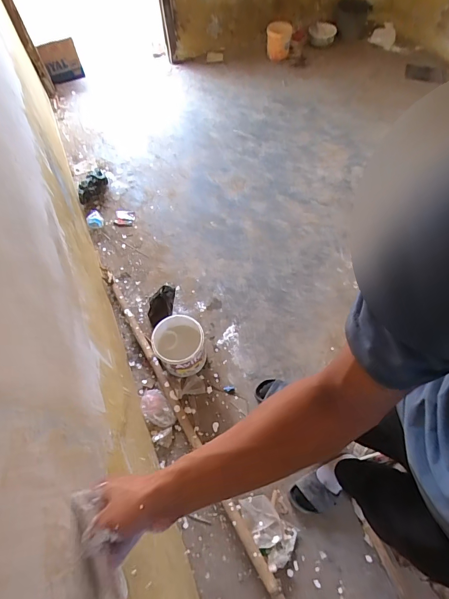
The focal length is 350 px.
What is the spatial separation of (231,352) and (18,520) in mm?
1066

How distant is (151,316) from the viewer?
4.366 ft

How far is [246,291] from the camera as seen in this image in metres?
1.524

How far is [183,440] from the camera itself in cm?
124.1

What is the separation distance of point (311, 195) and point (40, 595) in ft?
5.782

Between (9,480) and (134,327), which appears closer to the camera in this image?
(9,480)

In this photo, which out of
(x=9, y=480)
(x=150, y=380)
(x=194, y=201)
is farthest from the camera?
(x=194, y=201)

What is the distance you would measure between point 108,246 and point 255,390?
36.69 inches

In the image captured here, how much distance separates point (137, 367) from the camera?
135.3cm

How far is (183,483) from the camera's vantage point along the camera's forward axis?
0.388 meters

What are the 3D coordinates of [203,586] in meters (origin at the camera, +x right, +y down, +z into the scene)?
(-0.063, 0.862, 1.040)

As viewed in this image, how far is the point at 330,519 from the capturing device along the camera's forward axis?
1113mm

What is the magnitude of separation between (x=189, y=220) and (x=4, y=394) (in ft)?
4.482

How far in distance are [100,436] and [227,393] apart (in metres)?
0.688

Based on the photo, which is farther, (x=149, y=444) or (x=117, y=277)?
(x=117, y=277)

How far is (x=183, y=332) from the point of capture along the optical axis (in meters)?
1.306

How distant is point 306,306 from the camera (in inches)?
57.87

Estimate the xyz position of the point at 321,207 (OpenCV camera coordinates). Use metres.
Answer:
(0.485, -0.459, 1.732)

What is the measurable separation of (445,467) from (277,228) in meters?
1.352

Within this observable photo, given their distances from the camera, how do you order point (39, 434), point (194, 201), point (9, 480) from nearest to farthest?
point (9, 480)
point (39, 434)
point (194, 201)

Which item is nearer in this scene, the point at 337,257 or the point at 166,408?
the point at 166,408

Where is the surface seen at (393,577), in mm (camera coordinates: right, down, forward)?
(502, 825, 1028)

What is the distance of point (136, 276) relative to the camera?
59.98 inches
